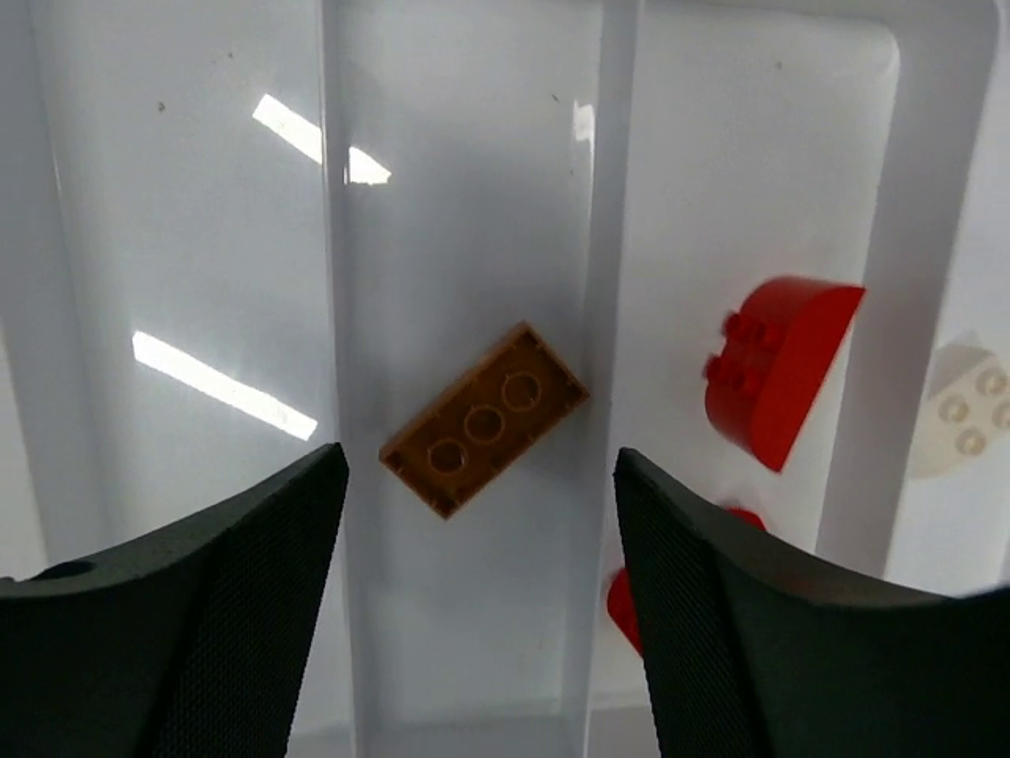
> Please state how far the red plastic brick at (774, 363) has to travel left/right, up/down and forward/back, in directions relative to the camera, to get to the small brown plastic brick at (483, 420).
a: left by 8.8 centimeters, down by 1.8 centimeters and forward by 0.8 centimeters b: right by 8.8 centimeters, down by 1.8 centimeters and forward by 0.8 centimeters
a
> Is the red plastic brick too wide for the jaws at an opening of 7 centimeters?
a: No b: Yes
a
